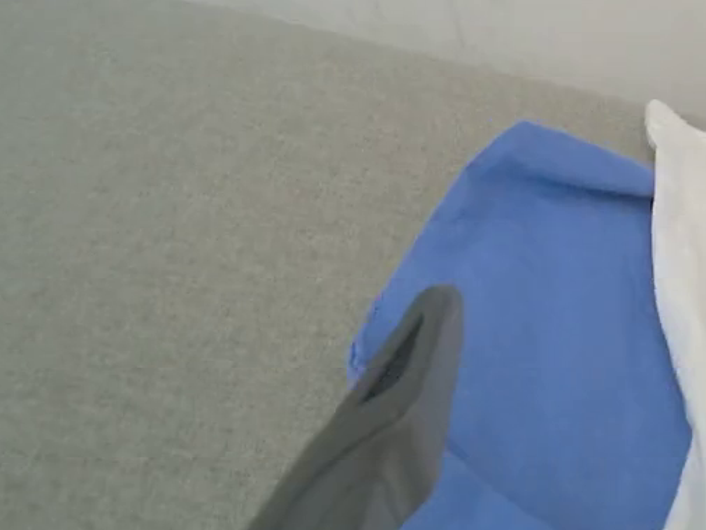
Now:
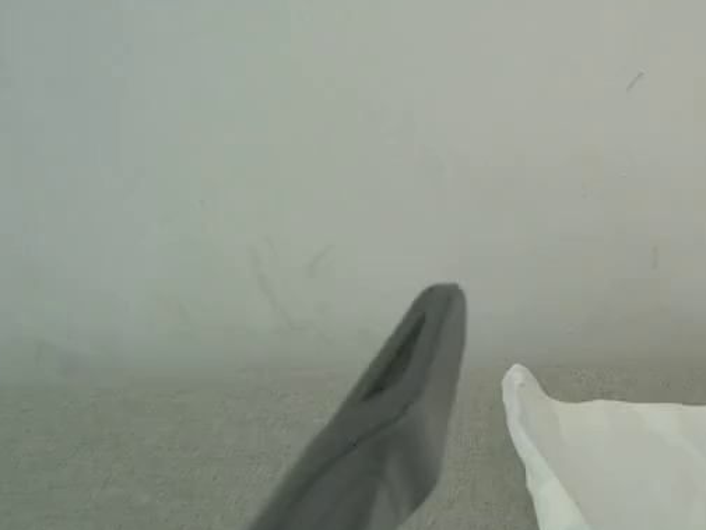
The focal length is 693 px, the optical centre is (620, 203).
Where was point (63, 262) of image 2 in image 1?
out of view
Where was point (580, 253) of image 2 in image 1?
out of view
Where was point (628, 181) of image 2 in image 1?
out of view
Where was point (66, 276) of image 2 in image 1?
out of view
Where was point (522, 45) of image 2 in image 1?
out of view
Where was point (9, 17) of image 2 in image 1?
out of view
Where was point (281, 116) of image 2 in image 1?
out of view
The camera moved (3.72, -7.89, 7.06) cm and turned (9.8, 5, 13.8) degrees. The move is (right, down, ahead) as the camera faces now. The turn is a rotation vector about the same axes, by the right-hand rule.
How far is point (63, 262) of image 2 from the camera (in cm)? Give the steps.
Match in image 1: out of view, so can't triangulate
Estimated depth: about 42.1 cm
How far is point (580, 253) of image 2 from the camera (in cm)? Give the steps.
Match in image 1: out of view, so can't triangulate
Estimated depth: about 46.6 cm
